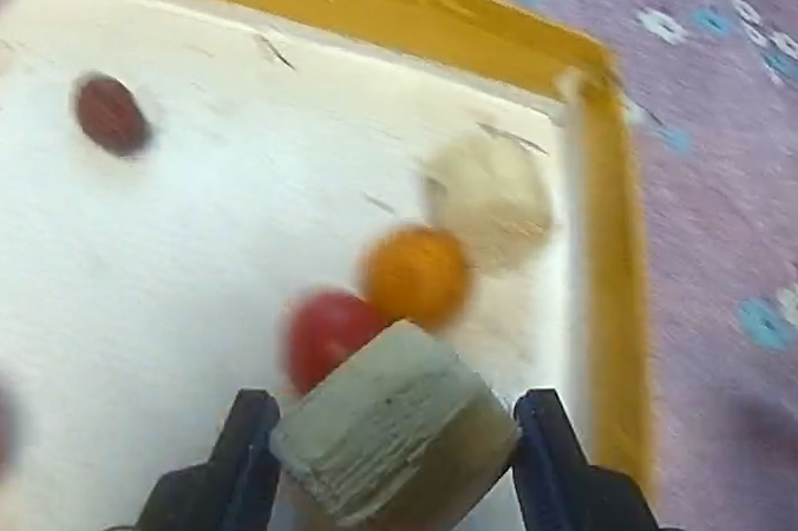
**Question:** Seen from the camera, is the motion right or left when the hand shifts sideways from where the dark reddish fruit @ (111, 118) is to where the beige chunk @ (393, 448) is?
**Answer:** right

**Question:** If I want to set a napkin beside the beige chunk @ (393, 448) on the side facing the dark reddish fruit @ (111, 118), which side of the beige chunk @ (393, 448) is that in the image, left or right?
**Answer:** left

**Question:** A time-of-flight sensor at the camera times light round trips. Which gives the longer round trip: the beige chunk @ (393, 448) or the dark reddish fruit @ (111, 118)?
**Answer:** the dark reddish fruit

**Question:** Does the dark reddish fruit @ (111, 118) miss out on being the less distant of it and the beige chunk @ (393, 448) from the lens?
**Answer:** yes

